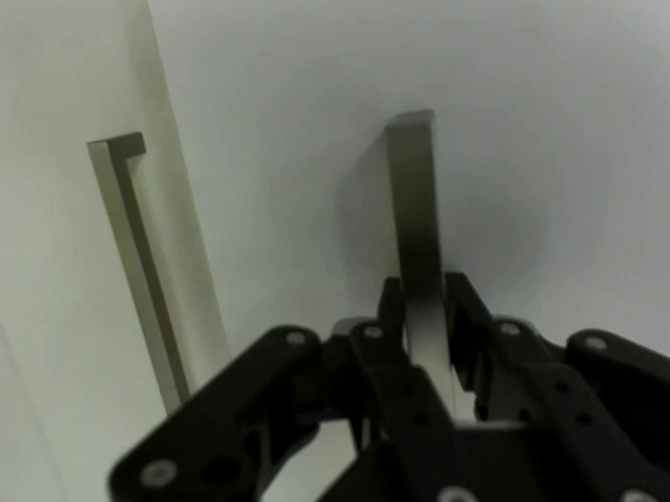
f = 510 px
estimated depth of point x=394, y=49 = 6.3 inches.
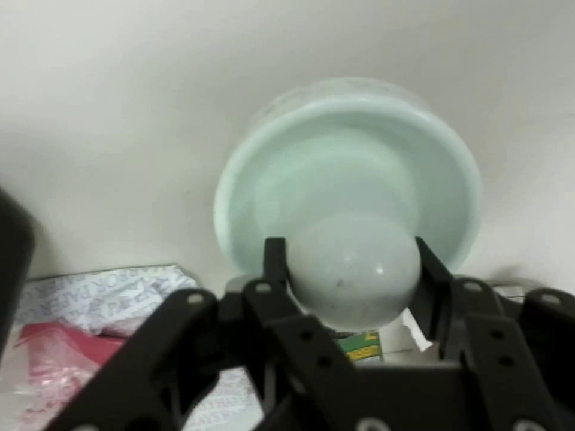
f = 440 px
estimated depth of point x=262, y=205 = 6.9 inches.
